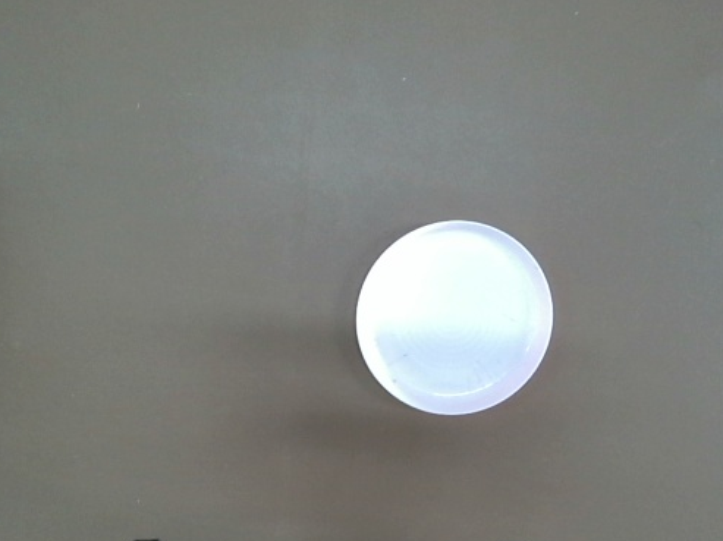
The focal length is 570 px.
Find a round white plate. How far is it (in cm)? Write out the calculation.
Pixel: (453, 315)
Opposite edges: (357, 318), (552, 318)
Size in the image = 552 - 357 = 195 px
Real size: about 18.4 cm
Distance from the camera = focal length * real size / size in the image = 570 * 18.4 / 195 = 53.8 cm
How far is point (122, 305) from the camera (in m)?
0.544
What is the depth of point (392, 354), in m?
0.549
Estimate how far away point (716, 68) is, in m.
0.498
